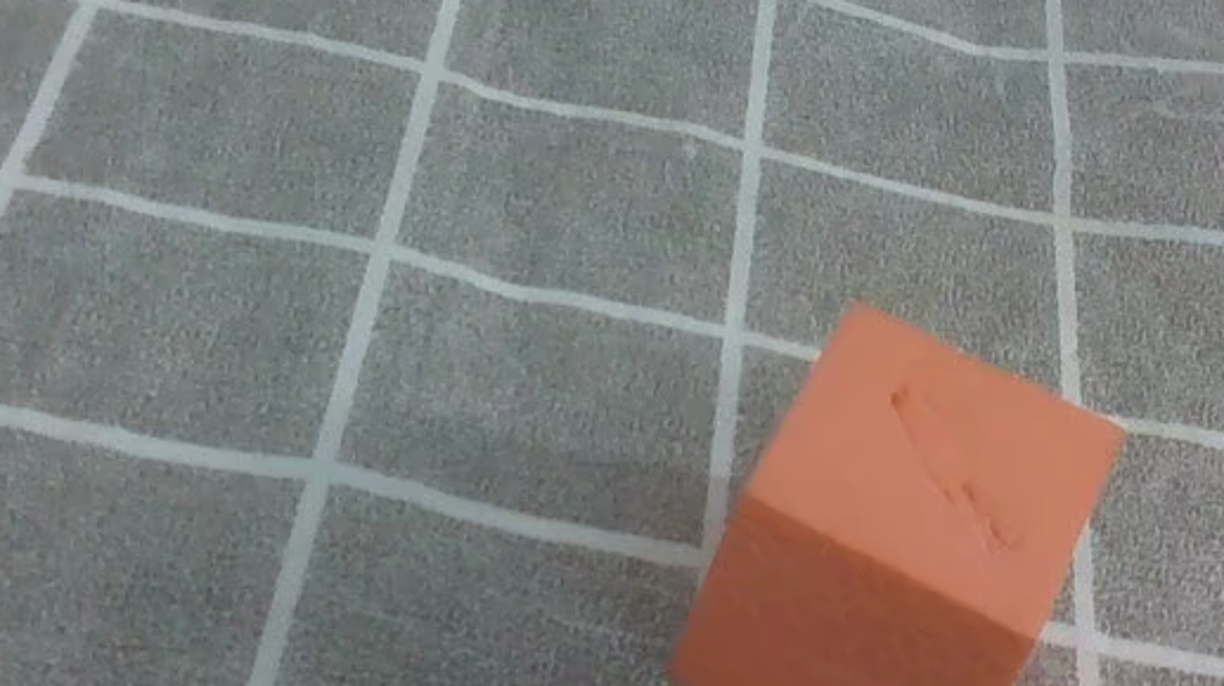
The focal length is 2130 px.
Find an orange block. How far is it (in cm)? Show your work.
Position in the image: (915, 507)
Edge pixels: (750, 482), (1040, 627)
Apparent size = sqrt((1040 - 750)^2 + (627 - 482)^2) = 324 px
True size: about 3.2 cm
Depth = focal length * true size / apparent size = 2130 * 3.2 / 324 = 21.0 cm
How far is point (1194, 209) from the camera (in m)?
0.324
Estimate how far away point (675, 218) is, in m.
0.293
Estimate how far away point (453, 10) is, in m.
0.313
